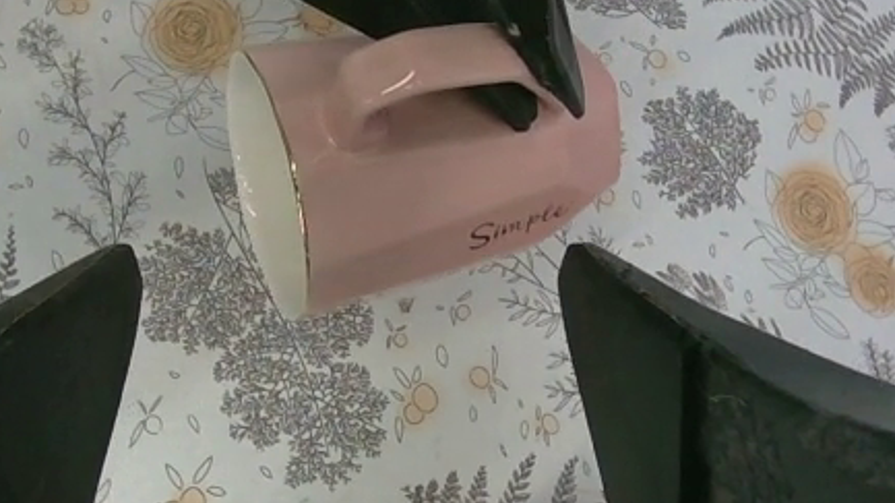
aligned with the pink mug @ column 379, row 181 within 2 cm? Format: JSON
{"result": false}

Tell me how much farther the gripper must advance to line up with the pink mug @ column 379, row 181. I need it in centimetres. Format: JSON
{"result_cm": 5.3}

